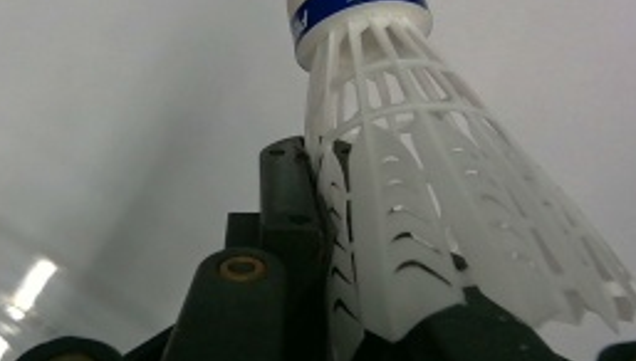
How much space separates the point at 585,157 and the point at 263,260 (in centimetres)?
24.1

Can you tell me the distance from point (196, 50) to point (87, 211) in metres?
0.10

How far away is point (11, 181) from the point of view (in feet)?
0.84

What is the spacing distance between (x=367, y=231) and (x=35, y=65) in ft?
0.81

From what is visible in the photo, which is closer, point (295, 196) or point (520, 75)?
point (295, 196)

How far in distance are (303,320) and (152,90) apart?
0.21 meters

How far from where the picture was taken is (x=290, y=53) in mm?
269

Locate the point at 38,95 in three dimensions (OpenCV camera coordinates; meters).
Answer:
(-0.143, -0.044, 0.260)

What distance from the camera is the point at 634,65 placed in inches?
10.93

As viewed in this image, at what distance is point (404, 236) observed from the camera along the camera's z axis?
7.7cm

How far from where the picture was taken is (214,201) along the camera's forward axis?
26.2 centimetres

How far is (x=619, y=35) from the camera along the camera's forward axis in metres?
0.28

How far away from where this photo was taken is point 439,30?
27.4 centimetres

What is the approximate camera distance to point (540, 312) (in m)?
0.07

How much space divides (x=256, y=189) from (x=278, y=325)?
199 mm

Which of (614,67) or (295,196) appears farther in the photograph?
(614,67)

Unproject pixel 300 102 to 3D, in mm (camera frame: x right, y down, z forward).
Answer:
(-9, -39, 267)

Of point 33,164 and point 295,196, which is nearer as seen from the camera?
point 295,196

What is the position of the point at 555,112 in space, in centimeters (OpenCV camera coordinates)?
(11.4, -3.3, 27.4)

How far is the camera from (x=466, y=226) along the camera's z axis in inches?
3.10
